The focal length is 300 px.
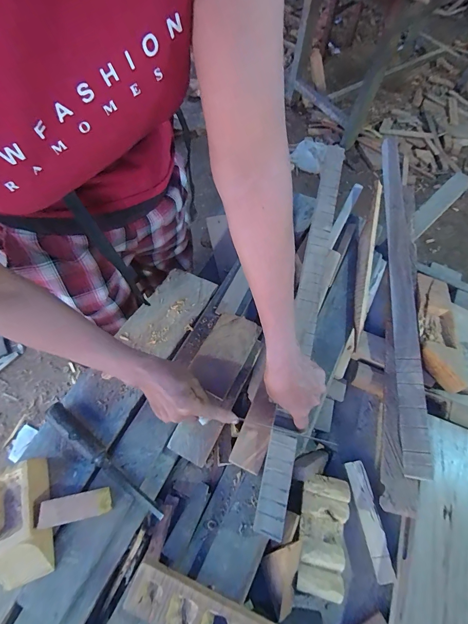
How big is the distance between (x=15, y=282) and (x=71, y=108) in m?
0.23

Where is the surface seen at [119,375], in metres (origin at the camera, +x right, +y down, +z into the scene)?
(-0.156, 0.087, 0.411)

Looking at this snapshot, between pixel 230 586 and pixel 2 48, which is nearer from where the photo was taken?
pixel 2 48

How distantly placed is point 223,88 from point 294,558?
1.864 ft

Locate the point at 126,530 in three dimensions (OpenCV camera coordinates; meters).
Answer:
(-0.159, 0.322, 0.440)

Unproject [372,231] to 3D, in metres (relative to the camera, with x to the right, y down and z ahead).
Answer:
(0.296, -0.171, 0.644)

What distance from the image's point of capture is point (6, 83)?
0.17 meters

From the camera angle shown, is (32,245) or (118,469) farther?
(118,469)

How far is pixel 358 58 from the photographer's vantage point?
1707 millimetres

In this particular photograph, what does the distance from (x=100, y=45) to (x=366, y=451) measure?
0.62 meters

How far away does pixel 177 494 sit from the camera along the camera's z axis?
19.23 inches

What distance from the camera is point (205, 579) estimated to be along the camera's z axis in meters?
0.41

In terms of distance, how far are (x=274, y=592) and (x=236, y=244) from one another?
48.0cm

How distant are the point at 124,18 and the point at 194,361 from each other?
41.4cm

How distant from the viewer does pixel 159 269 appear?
2.615 feet

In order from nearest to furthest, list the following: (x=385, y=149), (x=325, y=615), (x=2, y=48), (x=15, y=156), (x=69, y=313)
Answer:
(x=2, y=48), (x=15, y=156), (x=69, y=313), (x=325, y=615), (x=385, y=149)

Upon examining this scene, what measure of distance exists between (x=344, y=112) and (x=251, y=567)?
2218mm

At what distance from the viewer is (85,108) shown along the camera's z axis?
21.4 cm

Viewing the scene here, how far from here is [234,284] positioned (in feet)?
1.98

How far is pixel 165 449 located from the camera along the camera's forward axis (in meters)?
0.48

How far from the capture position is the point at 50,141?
21.6 centimetres

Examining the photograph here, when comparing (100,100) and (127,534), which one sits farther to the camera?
(127,534)

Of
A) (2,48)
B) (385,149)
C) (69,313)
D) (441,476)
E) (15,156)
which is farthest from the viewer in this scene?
(385,149)
